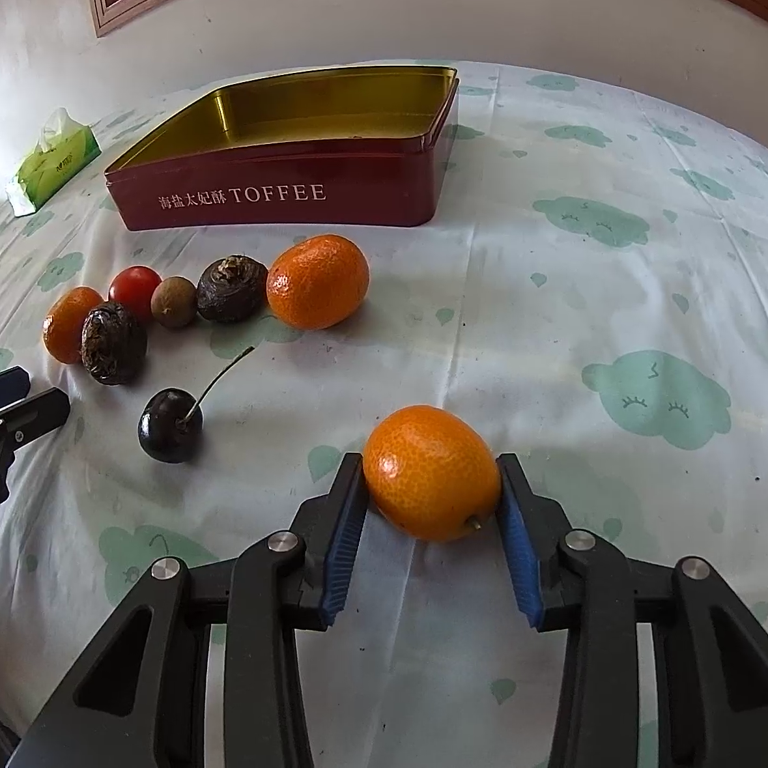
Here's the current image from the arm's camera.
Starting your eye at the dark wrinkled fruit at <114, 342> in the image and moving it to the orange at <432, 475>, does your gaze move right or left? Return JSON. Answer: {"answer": "right"}
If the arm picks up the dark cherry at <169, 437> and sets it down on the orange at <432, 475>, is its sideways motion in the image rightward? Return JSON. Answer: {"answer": "yes"}
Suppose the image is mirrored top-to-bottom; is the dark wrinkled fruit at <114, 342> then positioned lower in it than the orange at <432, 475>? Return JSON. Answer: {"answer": "yes"}
